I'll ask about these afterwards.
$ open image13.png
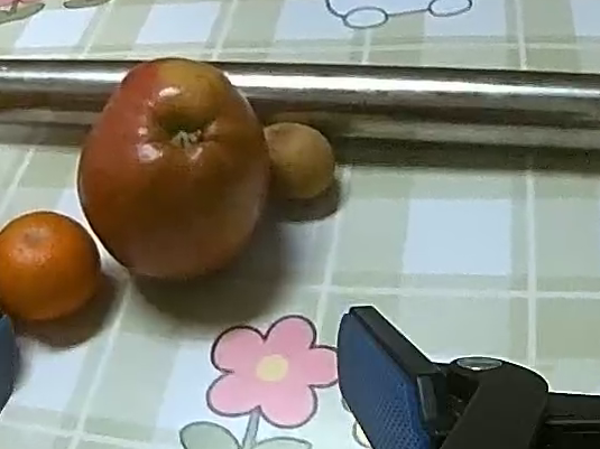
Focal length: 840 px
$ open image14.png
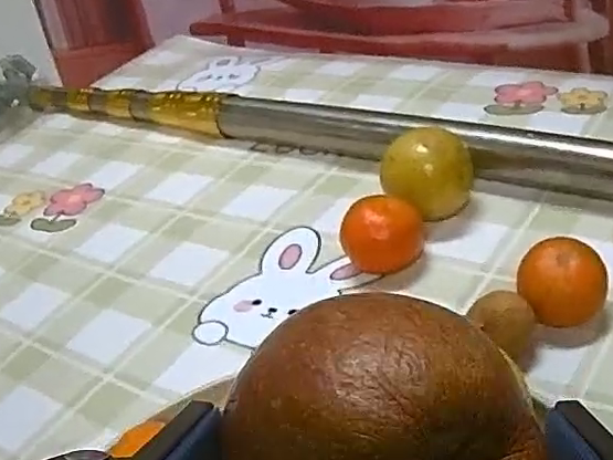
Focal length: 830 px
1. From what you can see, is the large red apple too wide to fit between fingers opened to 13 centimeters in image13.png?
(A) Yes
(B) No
B
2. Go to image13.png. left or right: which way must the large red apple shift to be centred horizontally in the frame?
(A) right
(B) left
A
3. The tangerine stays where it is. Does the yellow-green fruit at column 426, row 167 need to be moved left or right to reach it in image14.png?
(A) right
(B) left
A
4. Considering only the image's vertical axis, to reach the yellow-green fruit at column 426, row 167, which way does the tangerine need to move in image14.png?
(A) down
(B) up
B
